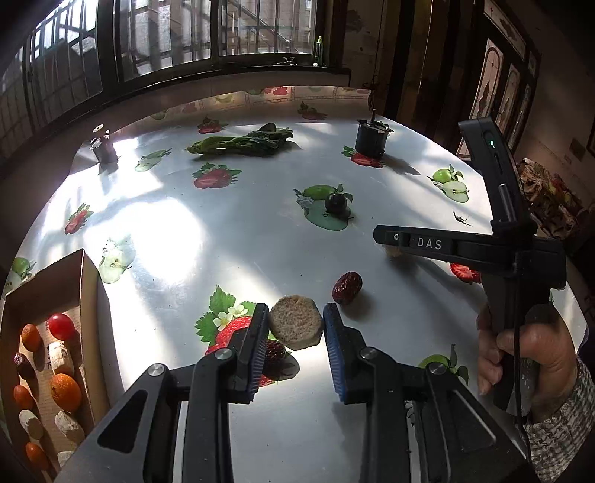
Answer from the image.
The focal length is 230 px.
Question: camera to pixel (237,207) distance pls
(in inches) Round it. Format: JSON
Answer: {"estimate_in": 11}

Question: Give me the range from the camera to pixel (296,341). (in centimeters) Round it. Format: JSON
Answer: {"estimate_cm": 10}

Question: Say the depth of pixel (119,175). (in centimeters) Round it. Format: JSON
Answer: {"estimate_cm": 34}

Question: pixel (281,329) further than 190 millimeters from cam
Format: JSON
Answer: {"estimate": false}

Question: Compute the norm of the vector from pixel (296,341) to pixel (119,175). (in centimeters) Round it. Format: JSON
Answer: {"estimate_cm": 46}

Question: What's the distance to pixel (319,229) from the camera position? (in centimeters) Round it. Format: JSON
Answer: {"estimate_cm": 25}

